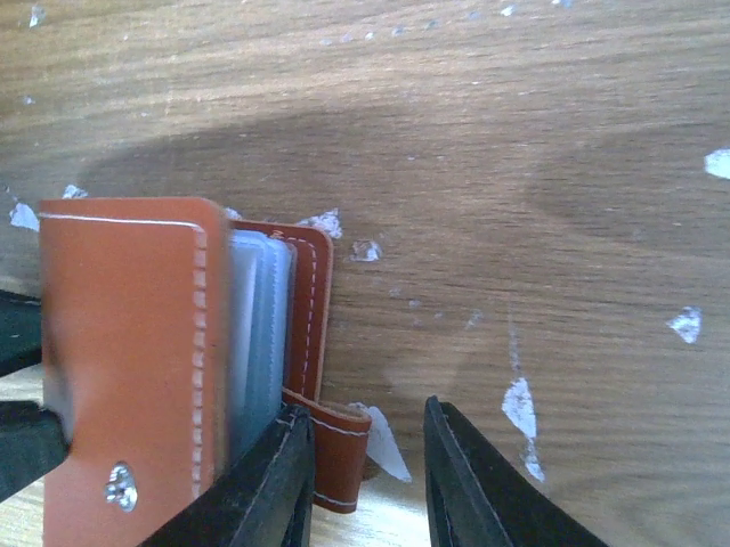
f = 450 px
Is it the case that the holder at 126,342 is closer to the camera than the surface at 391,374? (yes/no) Yes
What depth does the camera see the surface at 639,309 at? 8.9 cm
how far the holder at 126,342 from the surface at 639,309 9.7 cm
